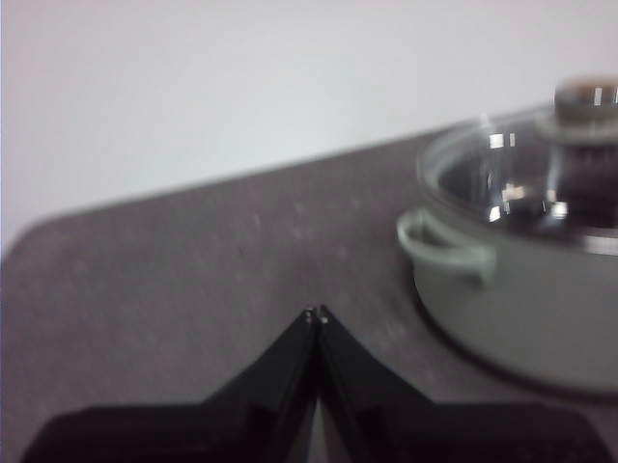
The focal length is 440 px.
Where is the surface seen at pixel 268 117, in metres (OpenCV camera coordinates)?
(-0.084, -0.205, 0.783)

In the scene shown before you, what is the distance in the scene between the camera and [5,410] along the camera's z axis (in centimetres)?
38.3

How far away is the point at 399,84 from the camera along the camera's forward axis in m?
0.814

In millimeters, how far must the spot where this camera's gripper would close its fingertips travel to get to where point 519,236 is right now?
174

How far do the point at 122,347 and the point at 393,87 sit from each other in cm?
63.5

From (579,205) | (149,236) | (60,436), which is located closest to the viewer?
(60,436)

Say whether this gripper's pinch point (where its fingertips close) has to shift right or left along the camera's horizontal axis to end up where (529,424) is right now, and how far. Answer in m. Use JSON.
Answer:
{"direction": "right", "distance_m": 0.026}

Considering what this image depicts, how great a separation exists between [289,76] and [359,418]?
753mm

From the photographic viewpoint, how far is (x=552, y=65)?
86.7 cm

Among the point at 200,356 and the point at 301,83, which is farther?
the point at 301,83

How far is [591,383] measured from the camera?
0.903 feet

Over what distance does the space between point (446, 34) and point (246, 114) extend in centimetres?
38.6

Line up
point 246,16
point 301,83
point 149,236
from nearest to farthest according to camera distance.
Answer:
point 149,236, point 246,16, point 301,83

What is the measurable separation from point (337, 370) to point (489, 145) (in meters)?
0.371

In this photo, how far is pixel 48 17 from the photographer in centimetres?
63.6

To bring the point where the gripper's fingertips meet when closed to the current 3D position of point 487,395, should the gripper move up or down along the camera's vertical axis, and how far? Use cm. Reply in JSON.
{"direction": "down", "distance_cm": 9.2}

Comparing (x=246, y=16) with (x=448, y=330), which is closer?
(x=448, y=330)

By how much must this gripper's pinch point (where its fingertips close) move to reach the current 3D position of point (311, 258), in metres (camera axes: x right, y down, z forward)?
(-0.005, 0.005, 0.384)

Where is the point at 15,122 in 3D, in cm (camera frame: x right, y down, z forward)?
(-46.5, -16.9, 68.1)

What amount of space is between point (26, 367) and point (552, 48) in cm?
98.1

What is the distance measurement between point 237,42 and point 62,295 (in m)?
0.463

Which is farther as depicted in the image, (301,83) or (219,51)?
(301,83)

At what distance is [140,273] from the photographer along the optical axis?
1.796ft

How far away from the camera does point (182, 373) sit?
0.390 meters

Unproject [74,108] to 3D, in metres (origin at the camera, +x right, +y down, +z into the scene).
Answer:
(-0.380, -0.195, 0.694)

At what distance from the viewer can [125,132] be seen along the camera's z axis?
0.729 metres

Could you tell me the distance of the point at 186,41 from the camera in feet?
2.285
